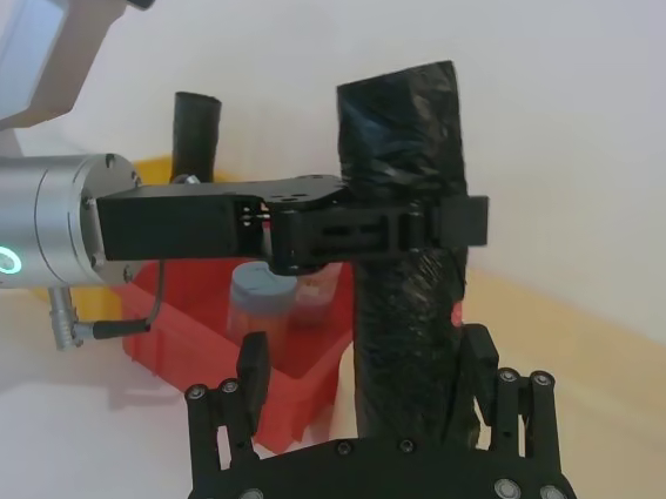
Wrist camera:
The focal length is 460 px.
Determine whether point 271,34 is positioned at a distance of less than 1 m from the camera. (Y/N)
Y.
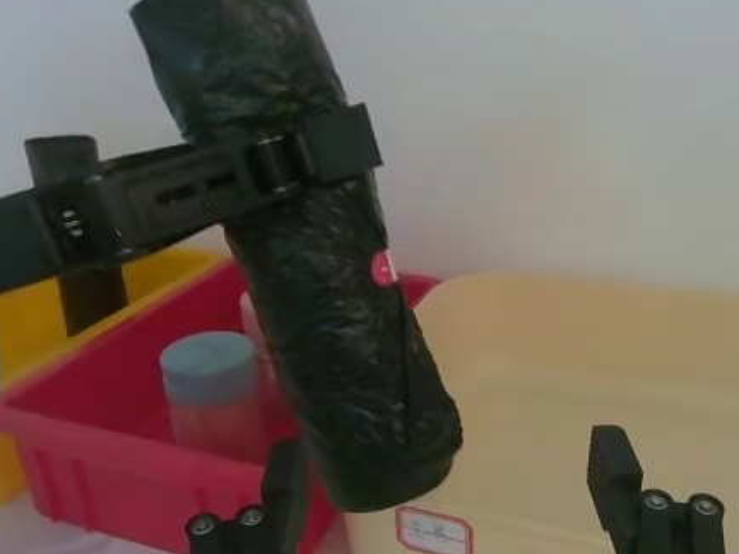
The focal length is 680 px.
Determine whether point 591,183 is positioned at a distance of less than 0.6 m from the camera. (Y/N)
Y.
